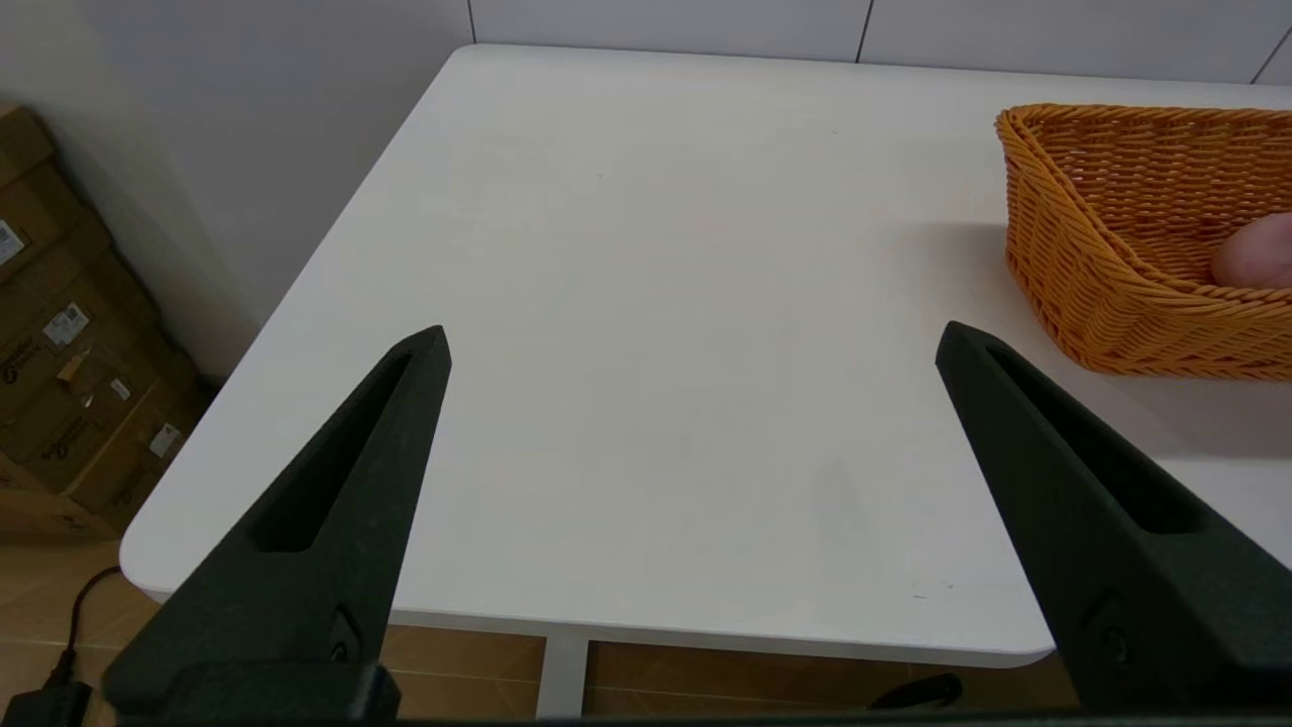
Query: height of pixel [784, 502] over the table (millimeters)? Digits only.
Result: 0
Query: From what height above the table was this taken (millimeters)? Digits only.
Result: 269
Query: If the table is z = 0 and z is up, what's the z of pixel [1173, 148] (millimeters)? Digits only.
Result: 66
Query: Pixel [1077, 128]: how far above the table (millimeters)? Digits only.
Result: 77
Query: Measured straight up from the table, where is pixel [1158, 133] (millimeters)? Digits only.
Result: 76
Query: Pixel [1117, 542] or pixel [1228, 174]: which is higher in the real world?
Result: pixel [1117, 542]
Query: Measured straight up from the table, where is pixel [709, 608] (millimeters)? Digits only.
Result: 0
